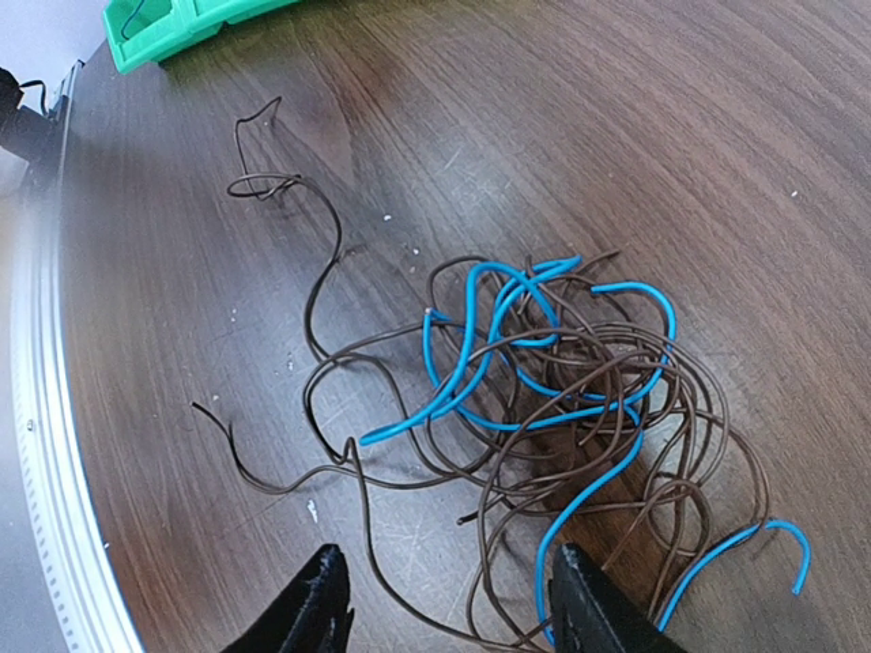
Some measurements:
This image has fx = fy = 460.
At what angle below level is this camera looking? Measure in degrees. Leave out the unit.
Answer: 65
